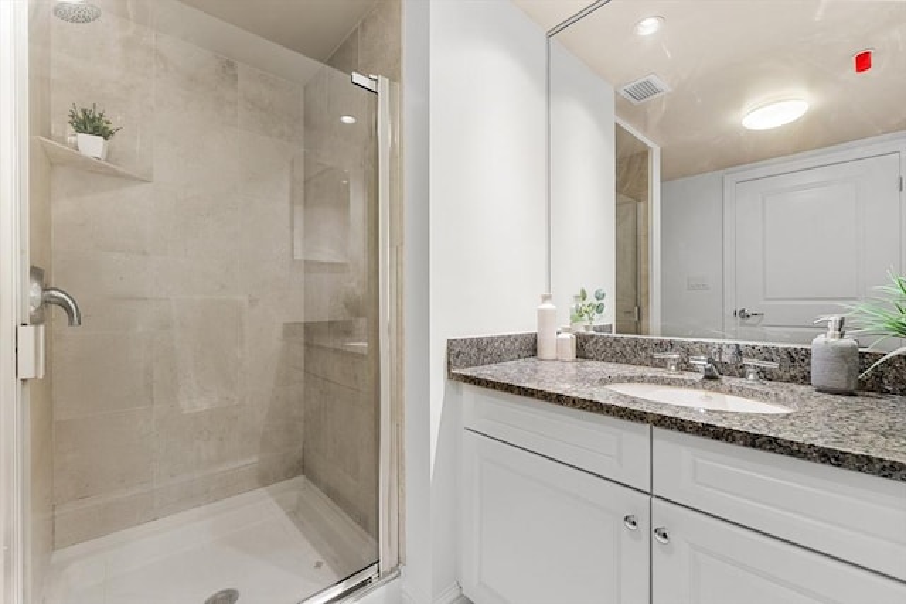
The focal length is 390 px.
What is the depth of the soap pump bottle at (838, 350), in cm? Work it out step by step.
Edges: (835, 314), (834, 394)
Physical size ≈ 19.5 cm
Size in pixels = √((835 − 834)² + (394 − 314)²) = 80 px
Distance from the camera = focal length × physical size ÷ size in pixels = 390 × 19.5 ÷ 80 = 95.1 cm
